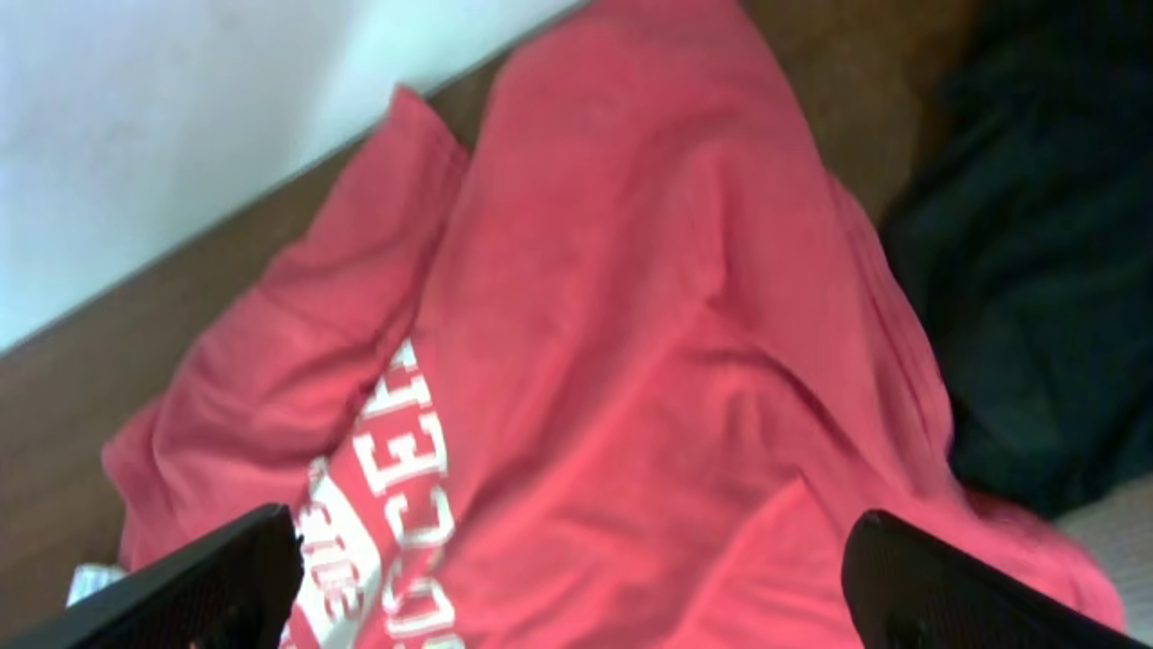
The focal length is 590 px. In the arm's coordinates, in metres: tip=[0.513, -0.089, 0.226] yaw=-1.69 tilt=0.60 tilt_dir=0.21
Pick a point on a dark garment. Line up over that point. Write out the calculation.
Dark garment: at (1018, 226)
Where the gripper would land: (665, 442)
Offset right in the picture ≈ 0.174 m
Offset up in the picture ≈ 0.106 m
Picture right, in the arm's axes = (cos(yaw), sin(yaw)) = (cos(-1.69), sin(-1.69)) = (-0.119, -0.993)
Picture up, in the arm's axes = (-sin(yaw), cos(yaw)) = (0.993, -0.119)
Move = offset right × picture right + offset up × picture up = 0.174 × (-0.119, -0.993) + 0.106 × (0.993, -0.119) = (0.085, -0.185) m
New position = tip + move = (0.513, -0.089) + (0.085, -0.185) = (0.598, -0.274) m
Length of the move = √(0.085² + (-0.185)²) = 0.204 m
Already lined up (within 0.02 m)? 0.204 ≥ 0.02, so no
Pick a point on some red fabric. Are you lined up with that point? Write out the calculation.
Red fabric: at (658, 402)
Where the gripper would land: (665, 442)
Offset right in the picture ≈ -0.002 m
Offset up in the picture ≈ 0.021 m
Picture right, in the arm's axes = (cos(yaw), sin(yaw)) = (cos(-1.69), sin(-1.69)) = (-0.119, -0.993)
Picture up, in the arm's axes = (-sin(yaw), cos(yaw)) = (0.993, -0.119)
Move = offset right × picture right + offset up × picture up = -0.002 × (-0.119, -0.993) + 0.021 × (0.993, -0.119) = (0.021, -0.001) m
New position = tip + move = (0.513, -0.089) + (0.021, -0.001) = (0.534, -0.090) m
Length of the move = √(0.021² + (-0.001)²) = 0.021 m
Lined up (within 0.02 m)? 0.021 ≥ 0.02, so no
